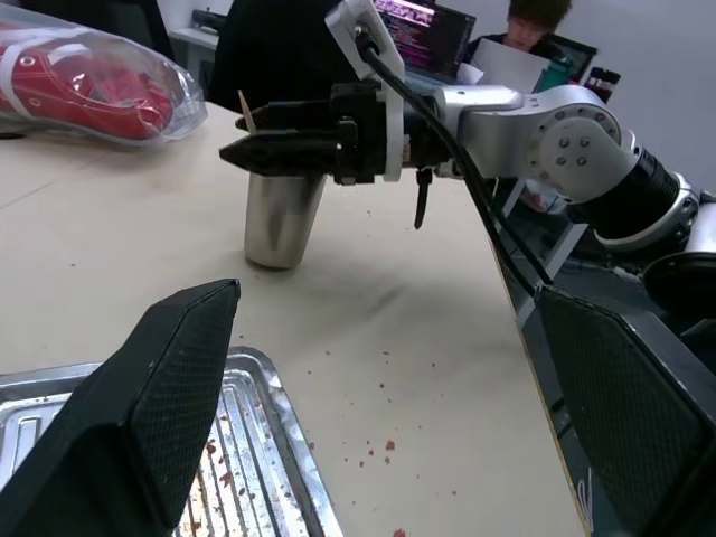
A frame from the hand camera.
(1) Looking at this photo, is the surface at (624, 144) or the surface at (173, 424) farther from where the picture was taken?
Solution: the surface at (624, 144)
(2) The surface at (414, 470) or the surface at (369, 92): which one is farther away from the camera?
Solution: the surface at (369, 92)
(3) Tell me how far into the scene the surface at (276, 219) sits, measured from the camera. (in cm)
Solution: 31.4 centimeters
(4) The surface at (422, 143) is how far from the camera (cm)?
Solution: 28.4 centimeters
(5) I want to know how far the surface at (369, 92) is from the surface at (624, 144). (in cm)
Solution: 17.0 centimeters
(6) What depth does the camera see the surface at (365, 345) at (cm)?
Solution: 30.1 centimeters
